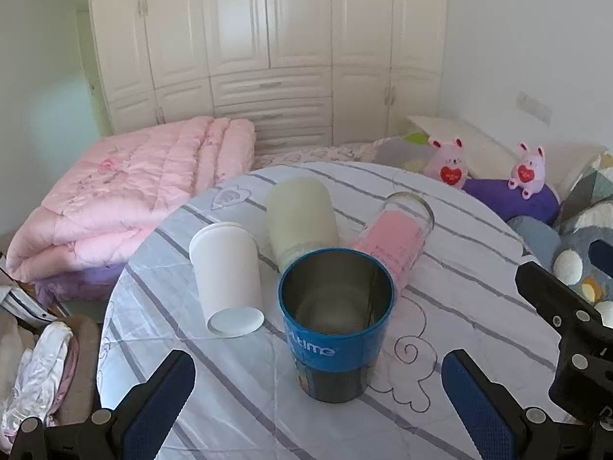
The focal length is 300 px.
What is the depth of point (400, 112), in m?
1.84
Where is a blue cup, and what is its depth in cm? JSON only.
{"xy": [337, 296], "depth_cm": 21.1}
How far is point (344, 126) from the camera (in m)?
1.90
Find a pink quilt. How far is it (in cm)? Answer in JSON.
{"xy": [129, 179], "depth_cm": 87.3}
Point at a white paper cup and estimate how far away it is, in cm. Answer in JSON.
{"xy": [224, 252], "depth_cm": 26.4}
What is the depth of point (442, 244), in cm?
35.0
